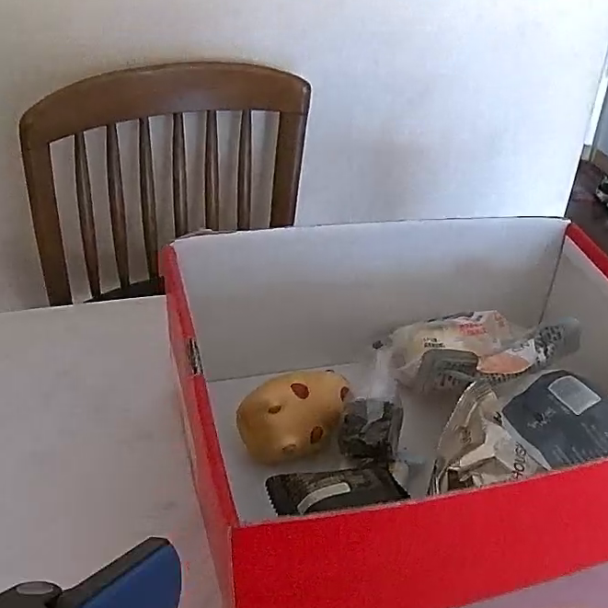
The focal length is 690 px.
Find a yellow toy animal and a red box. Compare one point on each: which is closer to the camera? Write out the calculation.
Yellow toy animal: at (290, 416), depth ≈ 37.2 cm
Red box: at (259, 304), depth ≈ 42.0 cm
Compare the depths: 37.2 < 42.0
Answer: yellow toy animal
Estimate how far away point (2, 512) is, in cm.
33.8
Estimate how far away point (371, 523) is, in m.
0.257
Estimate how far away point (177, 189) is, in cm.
103.3
